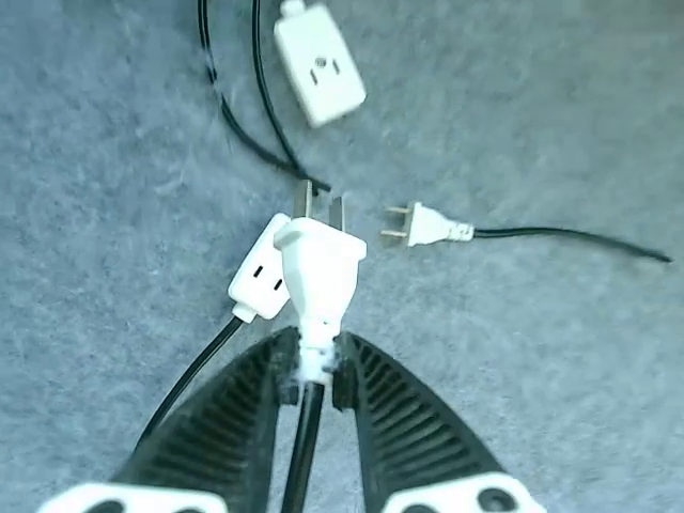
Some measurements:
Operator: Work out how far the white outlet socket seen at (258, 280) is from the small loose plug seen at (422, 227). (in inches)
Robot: My estimate is 3.5 in.
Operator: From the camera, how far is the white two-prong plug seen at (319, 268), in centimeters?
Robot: Roughly 12.9 cm.
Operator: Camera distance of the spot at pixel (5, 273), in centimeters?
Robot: The spot at pixel (5, 273) sits about 23.7 cm away.
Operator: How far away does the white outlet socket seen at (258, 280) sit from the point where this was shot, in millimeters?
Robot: Its depth is about 236 mm.
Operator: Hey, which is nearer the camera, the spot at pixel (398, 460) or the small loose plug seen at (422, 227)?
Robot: The spot at pixel (398, 460) is closer to the camera.
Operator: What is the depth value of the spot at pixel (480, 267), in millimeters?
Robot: About 273 mm.
